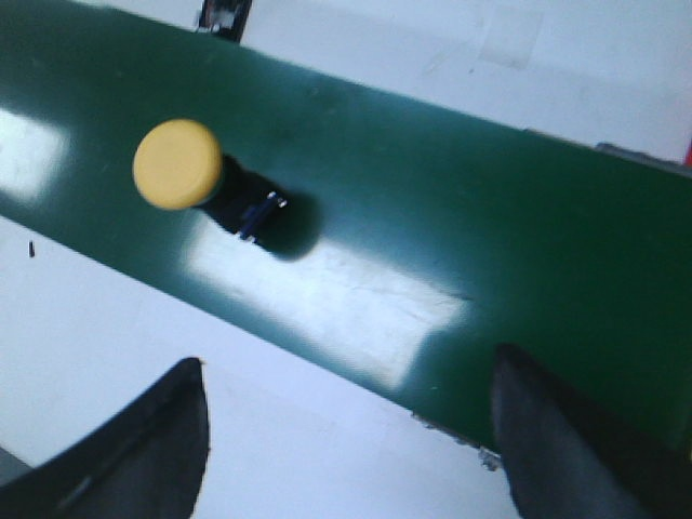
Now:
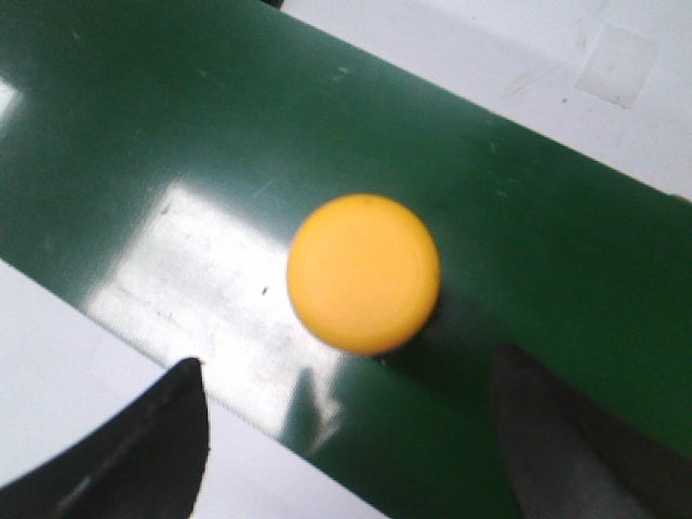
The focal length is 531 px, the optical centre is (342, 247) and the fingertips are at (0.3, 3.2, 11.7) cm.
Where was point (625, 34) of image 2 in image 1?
[513, 11]
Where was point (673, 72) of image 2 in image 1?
[557, 34]
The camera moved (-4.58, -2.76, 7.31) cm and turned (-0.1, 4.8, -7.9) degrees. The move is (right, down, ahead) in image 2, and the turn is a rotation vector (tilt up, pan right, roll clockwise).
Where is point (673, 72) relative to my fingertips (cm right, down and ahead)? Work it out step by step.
In image 1: (557, 34)
Lens distortion: small
Corrected for the turn = (557, 34) rotated by (0.1, -4.8, 7.9) degrees = (533, 67)
Disparity in x = 533 - 673 = -140 px
Pixels from centre = 533 - 342 = 191 px
Depth = (focal length × move right - pixels from centre × move ahead) / disparity = (531 × (-4.58) - 191 × 7.31) / (-140) = (-2431.98 - 1396.21) / (-140) = -3828.19 / (-140) = 27.3 cm
Right of the camera ≈ 16.8 cm
Down from the camera ≈ -8.9 cm
Offset = (right, down, depth) - fingertips = (16.8, -8.9, 27.3) - (0.3, 3.2, 11.7) = (16.5, -12.1, 15.6) cm
Between the fingers? no
